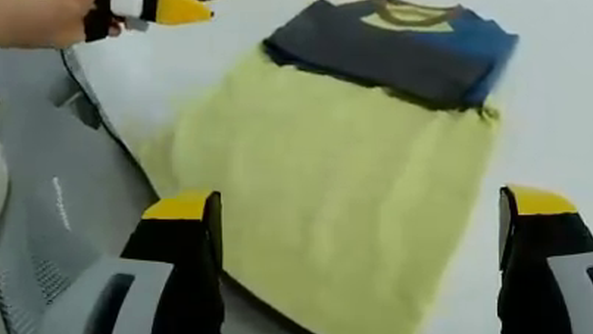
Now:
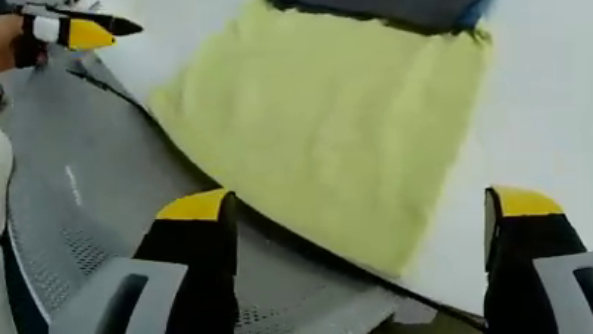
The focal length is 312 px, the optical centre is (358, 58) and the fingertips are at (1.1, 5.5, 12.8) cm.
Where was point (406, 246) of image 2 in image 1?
out of view
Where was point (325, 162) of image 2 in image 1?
[321, 241]
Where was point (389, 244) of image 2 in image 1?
out of view
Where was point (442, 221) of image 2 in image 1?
[439, 313]
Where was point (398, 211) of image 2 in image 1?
[393, 299]
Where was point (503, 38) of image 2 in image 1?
[512, 115]
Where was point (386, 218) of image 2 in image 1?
[381, 306]
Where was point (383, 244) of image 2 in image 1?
out of view
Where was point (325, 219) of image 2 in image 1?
[319, 303]
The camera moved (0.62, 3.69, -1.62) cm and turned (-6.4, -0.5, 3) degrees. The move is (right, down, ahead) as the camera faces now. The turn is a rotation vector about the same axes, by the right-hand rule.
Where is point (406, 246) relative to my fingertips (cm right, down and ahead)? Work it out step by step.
Match in image 1: out of view, so can't triangulate
Depth by eye ≈ 17.2 cm
Right of the camera ≈ 3.0 cm
Down from the camera ≈ 12.0 cm
From the fingertips = (right, down, depth) − fingertips = (3.0, 12.0, 17.2) − (1.1, 5.5, 12.8) = (1.9, 6.5, 4.4) cm
Would the fingertips close on that exact spot? no
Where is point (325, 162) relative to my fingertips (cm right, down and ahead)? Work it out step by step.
Match in image 1: (321, 241)
Lens distortion: too large to triangulate
Depth by eye ≈ 23.8 cm
Right of the camera ≈ -2.6 cm
Down from the camera ≈ 8.3 cm
From the fingertips = (right, down, depth) − fingertips = (-2.6, 8.3, 23.8) − (1.1, 5.5, 12.8) = (-3.7, 2.8, 11.0) cm
Would the fingertips close on that exact spot? no
